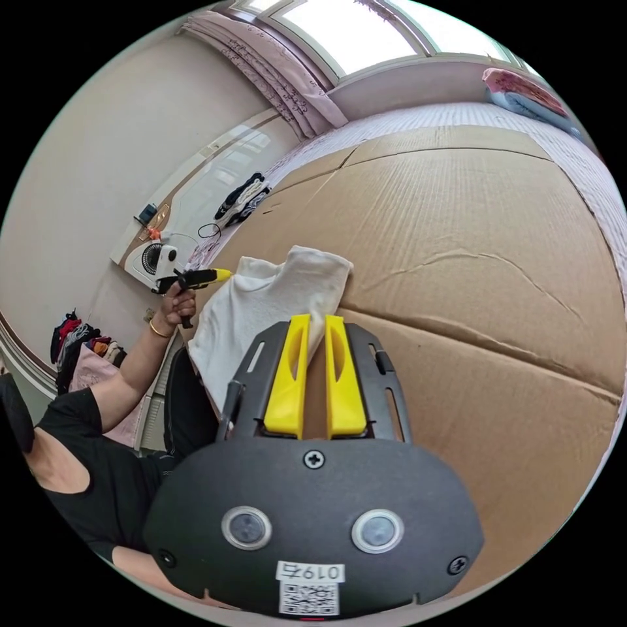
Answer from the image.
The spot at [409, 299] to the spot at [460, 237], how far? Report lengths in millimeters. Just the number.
125
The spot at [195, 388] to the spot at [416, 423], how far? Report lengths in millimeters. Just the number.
701
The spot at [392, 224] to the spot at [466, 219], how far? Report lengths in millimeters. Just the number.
125
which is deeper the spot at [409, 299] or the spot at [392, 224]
spot at [392, 224]
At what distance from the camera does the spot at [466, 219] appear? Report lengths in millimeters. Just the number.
193
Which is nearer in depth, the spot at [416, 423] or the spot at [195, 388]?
spot at [416, 423]
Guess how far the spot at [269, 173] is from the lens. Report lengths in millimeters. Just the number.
1370
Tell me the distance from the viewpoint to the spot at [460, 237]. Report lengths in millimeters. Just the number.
191
